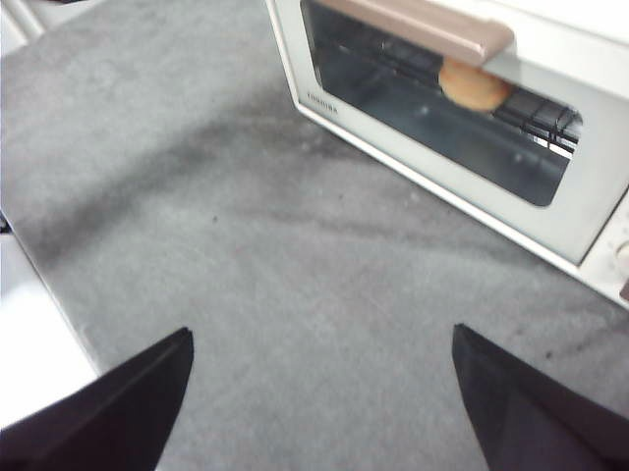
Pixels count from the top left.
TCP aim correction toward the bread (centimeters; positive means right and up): (10, 6)
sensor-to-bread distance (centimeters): 30
